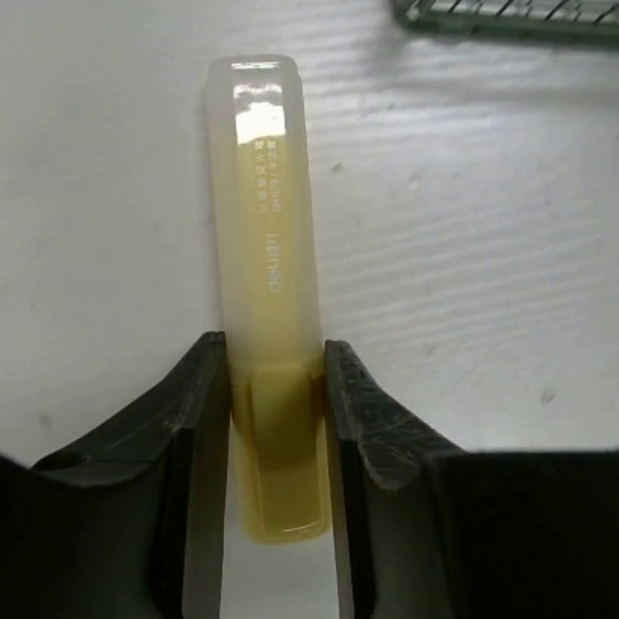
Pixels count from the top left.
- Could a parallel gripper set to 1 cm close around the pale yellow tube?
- No.
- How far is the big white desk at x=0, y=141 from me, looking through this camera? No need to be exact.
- 15 cm.
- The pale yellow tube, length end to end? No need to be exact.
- 12 cm.
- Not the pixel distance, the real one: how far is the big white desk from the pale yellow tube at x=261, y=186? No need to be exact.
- 7 cm.
